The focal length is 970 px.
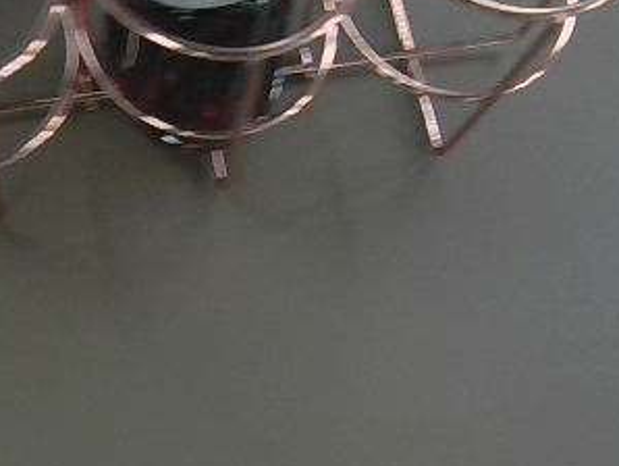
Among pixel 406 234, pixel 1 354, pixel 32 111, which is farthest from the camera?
pixel 406 234

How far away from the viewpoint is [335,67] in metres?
0.386

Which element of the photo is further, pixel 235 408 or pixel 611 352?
pixel 611 352

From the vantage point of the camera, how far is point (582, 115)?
0.414 m

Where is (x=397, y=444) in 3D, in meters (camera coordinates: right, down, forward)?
(0.032, 0.077, 0.352)

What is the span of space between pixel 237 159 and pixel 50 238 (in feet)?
0.250

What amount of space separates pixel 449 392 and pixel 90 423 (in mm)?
134

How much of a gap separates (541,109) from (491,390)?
0.390 ft

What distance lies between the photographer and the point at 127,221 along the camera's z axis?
0.346m

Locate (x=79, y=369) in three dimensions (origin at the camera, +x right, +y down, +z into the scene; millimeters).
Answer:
(-79, 47, 327)

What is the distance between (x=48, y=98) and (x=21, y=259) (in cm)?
6.0

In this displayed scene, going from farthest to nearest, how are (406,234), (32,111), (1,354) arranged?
(406,234) → (32,111) → (1,354)

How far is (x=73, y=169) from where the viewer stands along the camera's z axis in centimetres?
34.6

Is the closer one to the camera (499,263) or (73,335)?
(73,335)

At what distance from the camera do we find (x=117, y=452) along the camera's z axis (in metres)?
0.322

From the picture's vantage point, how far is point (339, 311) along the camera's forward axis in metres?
0.360

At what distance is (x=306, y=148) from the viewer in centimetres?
37.4

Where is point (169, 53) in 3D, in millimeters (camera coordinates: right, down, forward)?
(-46, -59, 320)

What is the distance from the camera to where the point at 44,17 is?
34.5 centimetres

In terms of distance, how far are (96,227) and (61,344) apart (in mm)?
44

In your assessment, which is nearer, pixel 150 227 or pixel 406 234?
pixel 150 227

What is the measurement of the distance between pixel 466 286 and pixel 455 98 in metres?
0.077

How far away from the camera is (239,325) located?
1.140ft
